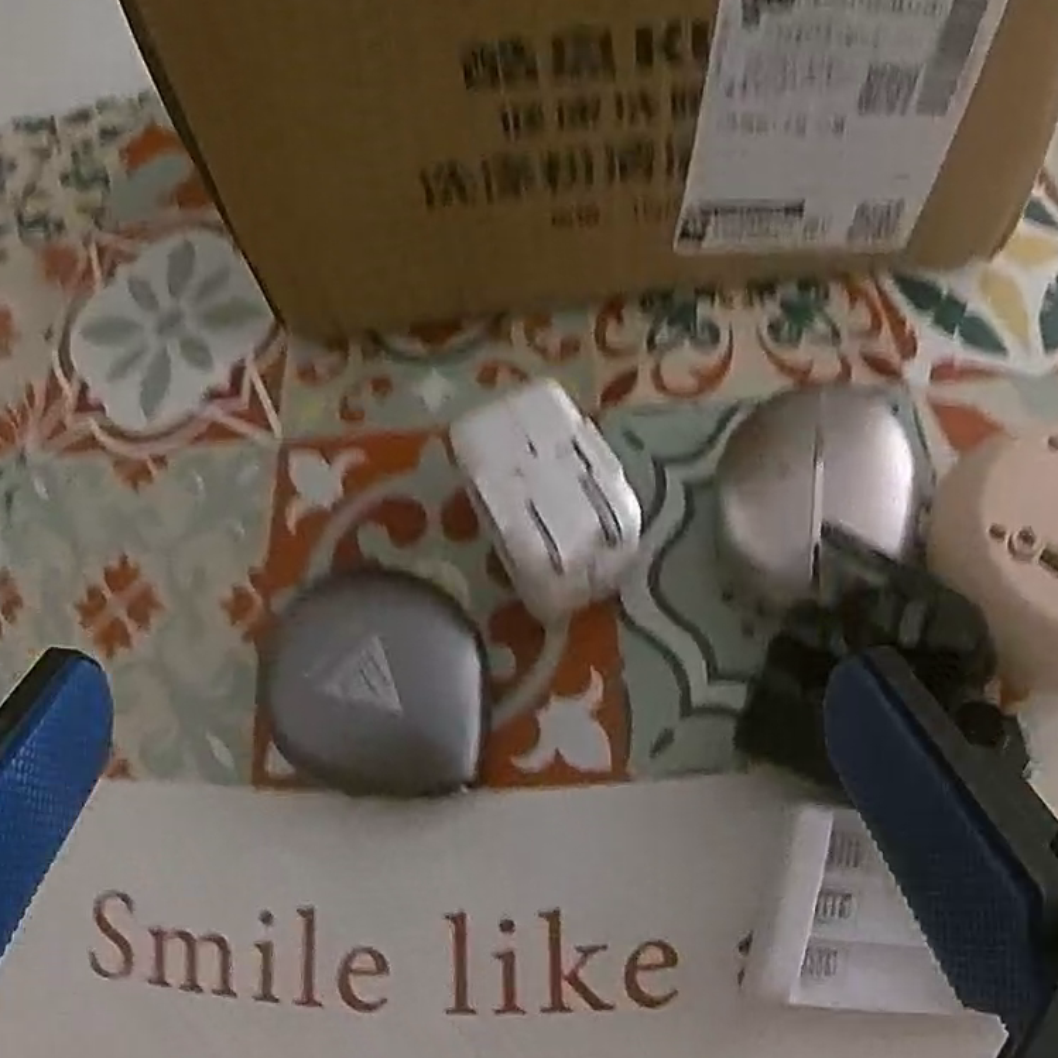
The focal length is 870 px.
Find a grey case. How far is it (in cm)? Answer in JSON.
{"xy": [373, 702], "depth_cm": 18.3}
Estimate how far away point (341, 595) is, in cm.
19.7
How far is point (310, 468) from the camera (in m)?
0.249
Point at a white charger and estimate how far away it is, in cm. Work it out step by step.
Location: (545, 507)
Edge pixels: (486, 528), (620, 461)
Size in the image = sqrt((620 - 486)^2 + (528 - 461)^2) = 150 px
Actual size: about 3.2 cm
Distance = focal length * actual size / size in the image = 870 * 3.2 / 150 = 18.6 cm
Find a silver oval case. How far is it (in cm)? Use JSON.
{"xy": [818, 479], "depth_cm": 19.3}
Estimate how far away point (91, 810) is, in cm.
20.3
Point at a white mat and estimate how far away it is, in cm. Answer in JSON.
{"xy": [380, 1048], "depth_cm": 16.4}
